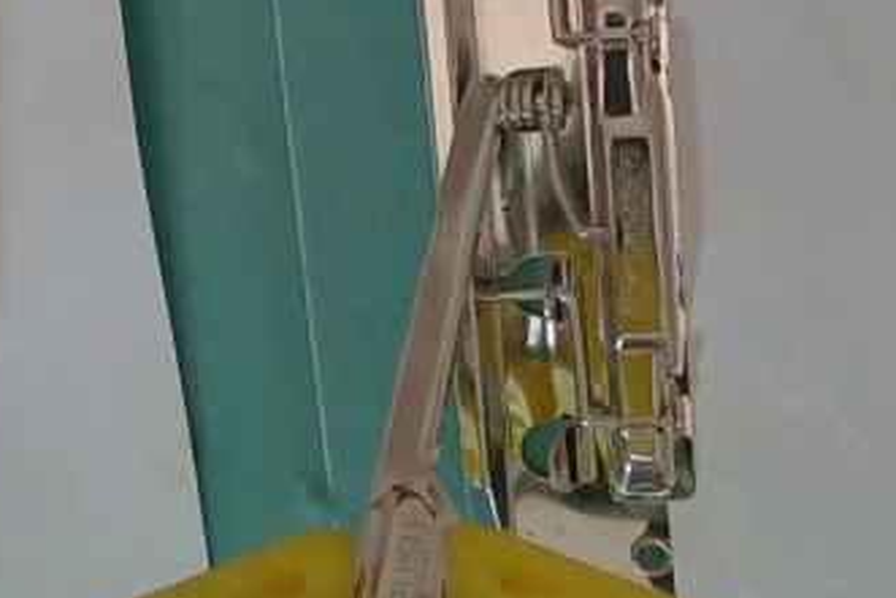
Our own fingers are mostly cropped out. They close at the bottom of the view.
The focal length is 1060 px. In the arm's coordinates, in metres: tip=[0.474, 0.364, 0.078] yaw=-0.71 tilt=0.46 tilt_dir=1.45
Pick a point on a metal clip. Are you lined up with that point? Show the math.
Metal clip: at (596, 244)
Where the gripper would land: (504, 417)
Gap right in the image ≈ 0.012 m
Gap up in the image ≈ 0.023 m
Image right, in the arm's axes = (cos(yaw), sin(yaw)) = (cos(-0.71), sin(-0.71)) = (0.758, -0.652)
Image up, in the arm's axes = (-sin(yaw), cos(yaw)) = (0.652, 0.758)
Move = gap right * image right + gap up * image up = 0.012 * (0.758, -0.652) + 0.023 * (0.652, 0.758) = (0.024, 0.010) m
Target = tip + move = (0.474, 0.364) + (0.024, 0.010) = (0.498, 0.374) m
Length of the move = sqrt(0.024^2 + 0.010^2) = 0.026 m
Lined up (within 0.02 m)? 0.026 >= 0.02, so no
